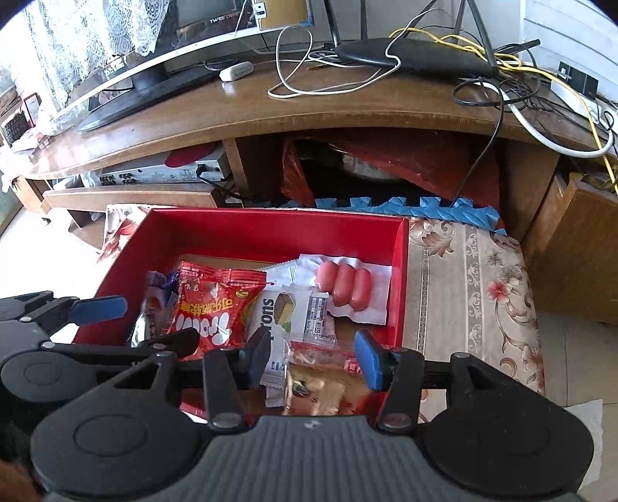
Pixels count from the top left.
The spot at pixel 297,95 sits twenty-eight centimetres from the camera.
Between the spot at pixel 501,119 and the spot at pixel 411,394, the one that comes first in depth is the spot at pixel 411,394.
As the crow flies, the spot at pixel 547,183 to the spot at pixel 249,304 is forty centimetres.
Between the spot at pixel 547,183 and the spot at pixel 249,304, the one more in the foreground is the spot at pixel 249,304.
